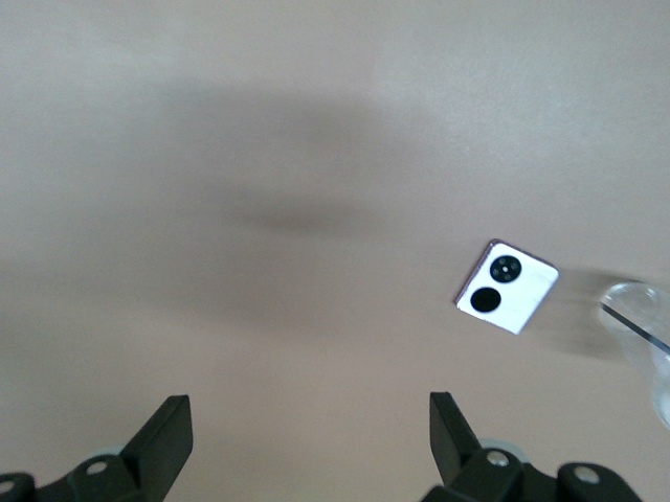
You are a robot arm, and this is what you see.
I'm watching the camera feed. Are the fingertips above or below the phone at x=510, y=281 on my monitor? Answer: below
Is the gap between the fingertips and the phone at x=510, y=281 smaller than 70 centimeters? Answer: yes
